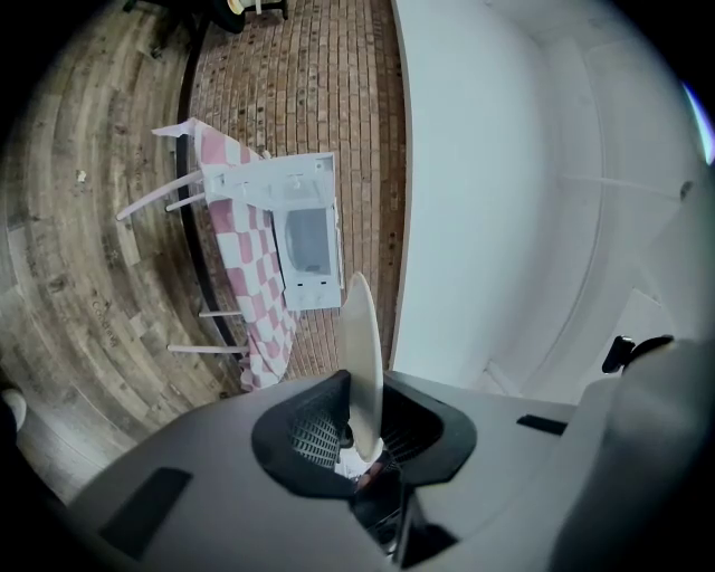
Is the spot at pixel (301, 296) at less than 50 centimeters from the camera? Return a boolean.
false
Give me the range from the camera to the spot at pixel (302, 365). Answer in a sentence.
The photo places the spot at pixel (302, 365) at a depth of 136.9 centimeters.
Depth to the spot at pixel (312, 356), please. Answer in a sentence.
The range from the camera to the spot at pixel (312, 356) is 134.4 centimeters.
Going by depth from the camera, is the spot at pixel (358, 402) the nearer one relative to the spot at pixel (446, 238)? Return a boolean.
true
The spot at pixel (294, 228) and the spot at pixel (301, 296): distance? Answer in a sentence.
Measured in 3D, the distance from the spot at pixel (294, 228) to the spot at pixel (301, 296) is 28.4 centimeters.
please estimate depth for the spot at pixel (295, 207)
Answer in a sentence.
Measured from the camera, the spot at pixel (295, 207) is 56.2 centimeters away.
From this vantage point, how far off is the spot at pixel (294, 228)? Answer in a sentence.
The distance between the camera and the spot at pixel (294, 228) comes out to 63.9 centimeters.
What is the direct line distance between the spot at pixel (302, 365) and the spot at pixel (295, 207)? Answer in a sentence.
The estimated distance from the spot at pixel (295, 207) to the spot at pixel (302, 365) is 131.2 centimeters.
